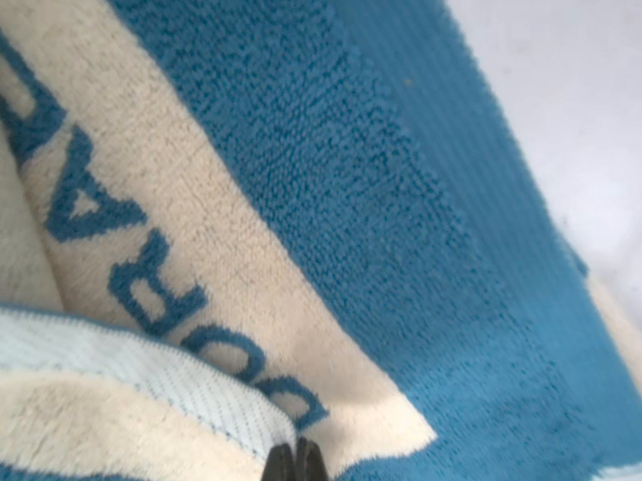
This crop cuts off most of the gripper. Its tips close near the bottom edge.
Q: How far must I translate sideways so my jaws align with the towel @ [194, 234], in millimetres? Return JSON. Count left as positive.
A: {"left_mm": 28}
Q: How far does the hand need to go straight ahead to be even with the towel, in millimetres? Return JSON.
A: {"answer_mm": 21}
